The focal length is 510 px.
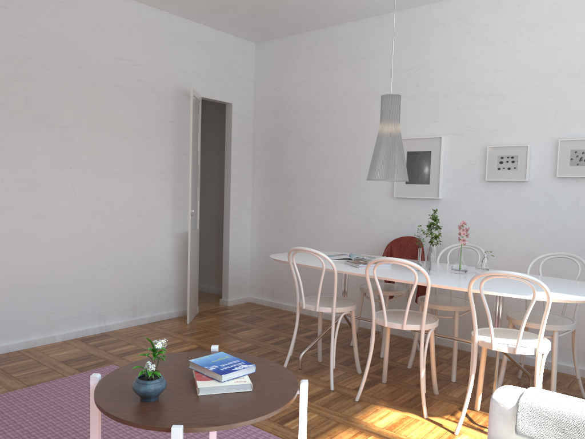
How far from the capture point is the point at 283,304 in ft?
18.0

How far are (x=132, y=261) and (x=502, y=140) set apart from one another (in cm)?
333

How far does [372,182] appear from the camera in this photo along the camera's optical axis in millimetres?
4746

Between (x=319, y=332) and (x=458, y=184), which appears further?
(x=458, y=184)

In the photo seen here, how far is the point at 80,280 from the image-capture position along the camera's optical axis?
4250 millimetres

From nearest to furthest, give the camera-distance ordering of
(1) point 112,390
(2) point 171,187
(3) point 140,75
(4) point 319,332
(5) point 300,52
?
(1) point 112,390
(4) point 319,332
(3) point 140,75
(2) point 171,187
(5) point 300,52

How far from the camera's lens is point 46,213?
13.1 ft

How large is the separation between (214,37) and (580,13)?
129 inches

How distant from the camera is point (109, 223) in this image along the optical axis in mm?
4419

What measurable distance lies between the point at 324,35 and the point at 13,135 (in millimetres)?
2970

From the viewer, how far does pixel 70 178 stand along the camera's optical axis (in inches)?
162

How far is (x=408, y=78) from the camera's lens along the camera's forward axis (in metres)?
4.47

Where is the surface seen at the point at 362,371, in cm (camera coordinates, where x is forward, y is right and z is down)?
(366, 51, 103)

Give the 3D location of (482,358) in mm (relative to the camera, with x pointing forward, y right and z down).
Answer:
(2949, 1106, 758)

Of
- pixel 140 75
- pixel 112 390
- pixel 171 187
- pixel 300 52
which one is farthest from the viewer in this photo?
pixel 300 52

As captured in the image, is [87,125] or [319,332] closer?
[319,332]

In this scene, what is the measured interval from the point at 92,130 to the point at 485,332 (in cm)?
340

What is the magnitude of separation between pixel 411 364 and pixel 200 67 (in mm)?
3434

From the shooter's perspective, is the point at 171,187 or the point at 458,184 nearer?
the point at 458,184

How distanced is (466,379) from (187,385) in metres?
2.59

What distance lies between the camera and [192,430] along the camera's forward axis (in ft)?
4.20

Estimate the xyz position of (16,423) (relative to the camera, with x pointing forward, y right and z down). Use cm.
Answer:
(268, -146, 103)

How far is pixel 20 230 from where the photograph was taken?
3.86 metres
